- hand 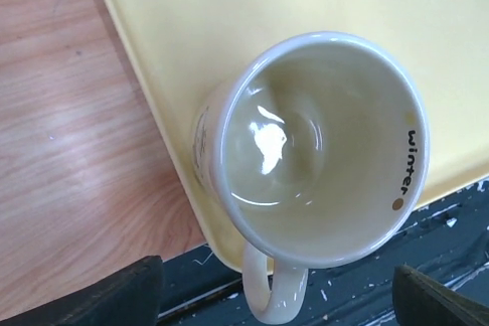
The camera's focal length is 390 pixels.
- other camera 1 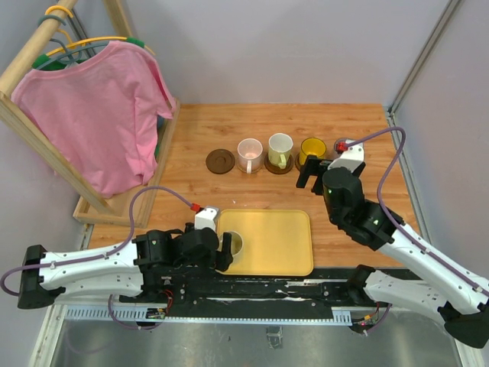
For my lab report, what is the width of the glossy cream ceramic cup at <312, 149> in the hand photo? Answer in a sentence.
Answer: A gripper closing on the glossy cream ceramic cup at <312, 149> in the hand photo needs an opening of about 81 mm.
